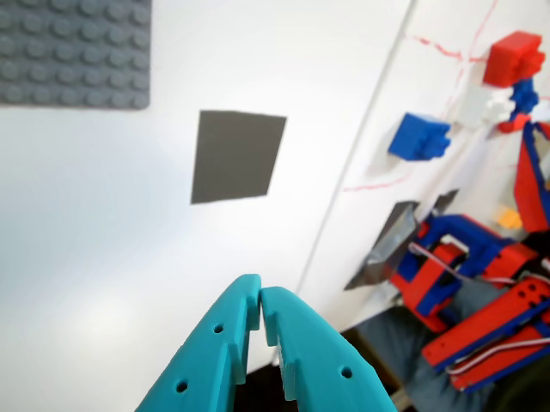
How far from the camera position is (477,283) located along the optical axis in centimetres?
27.8

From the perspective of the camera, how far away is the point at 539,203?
243 millimetres

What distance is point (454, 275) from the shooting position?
298 millimetres

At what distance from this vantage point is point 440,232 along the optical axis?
30.9 centimetres

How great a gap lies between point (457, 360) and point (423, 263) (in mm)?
95

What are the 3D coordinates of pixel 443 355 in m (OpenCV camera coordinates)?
(0.167, 0.148, 0.295)

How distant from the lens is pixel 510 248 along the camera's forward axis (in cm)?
25.5

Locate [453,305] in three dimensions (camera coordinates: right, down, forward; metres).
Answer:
(0.186, 0.105, 0.312)

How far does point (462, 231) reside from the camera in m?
0.29

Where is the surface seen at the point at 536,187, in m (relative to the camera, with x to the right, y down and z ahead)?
(0.214, -0.014, 0.245)

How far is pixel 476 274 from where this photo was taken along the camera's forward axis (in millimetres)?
276

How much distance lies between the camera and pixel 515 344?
0.24m

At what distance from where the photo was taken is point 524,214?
0.827 feet

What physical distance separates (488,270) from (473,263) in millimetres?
14
